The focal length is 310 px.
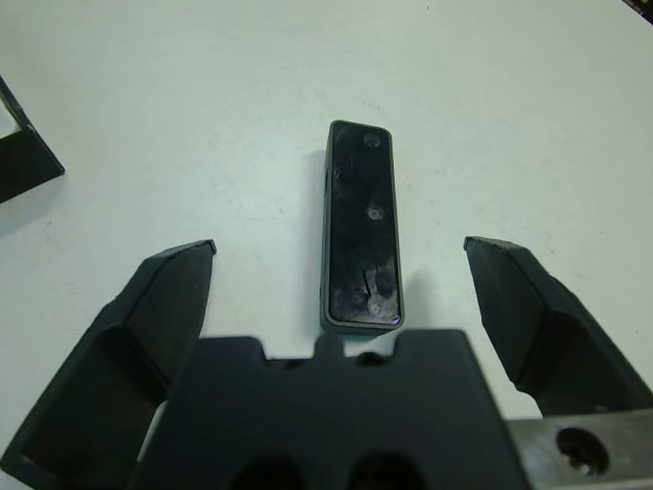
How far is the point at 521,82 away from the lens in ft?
0.66

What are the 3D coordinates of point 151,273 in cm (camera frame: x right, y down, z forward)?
(-4.5, 0.8, 8.3)

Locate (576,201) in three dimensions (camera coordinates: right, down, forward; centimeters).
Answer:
(13.4, -2.3, 16.4)

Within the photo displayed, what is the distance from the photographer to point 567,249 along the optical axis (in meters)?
0.15

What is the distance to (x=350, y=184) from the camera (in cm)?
12.3

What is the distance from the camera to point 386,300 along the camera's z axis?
0.343 ft

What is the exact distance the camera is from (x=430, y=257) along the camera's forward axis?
0.13m

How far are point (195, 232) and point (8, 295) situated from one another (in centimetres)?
6.0

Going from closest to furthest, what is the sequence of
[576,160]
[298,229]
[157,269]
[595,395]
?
1. [595,395]
2. [157,269]
3. [298,229]
4. [576,160]

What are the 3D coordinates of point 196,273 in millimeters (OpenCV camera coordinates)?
(-41, 9, 101)

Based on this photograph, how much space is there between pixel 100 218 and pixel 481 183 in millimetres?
166

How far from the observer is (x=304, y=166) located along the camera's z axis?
14.3 centimetres

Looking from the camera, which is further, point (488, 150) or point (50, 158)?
point (488, 150)

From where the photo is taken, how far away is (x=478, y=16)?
22.8 cm

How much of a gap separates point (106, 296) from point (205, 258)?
0.112 ft

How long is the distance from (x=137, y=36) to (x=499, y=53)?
0.22m

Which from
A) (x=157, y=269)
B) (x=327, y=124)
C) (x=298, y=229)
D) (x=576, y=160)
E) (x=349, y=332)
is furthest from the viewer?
(x=576, y=160)

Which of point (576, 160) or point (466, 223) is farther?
point (576, 160)

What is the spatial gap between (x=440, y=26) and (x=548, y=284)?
8.13 inches

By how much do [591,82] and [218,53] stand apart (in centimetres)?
24.9

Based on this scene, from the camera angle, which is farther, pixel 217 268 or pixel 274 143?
pixel 274 143

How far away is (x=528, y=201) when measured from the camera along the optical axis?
15.8cm

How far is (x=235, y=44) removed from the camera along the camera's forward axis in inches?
6.66
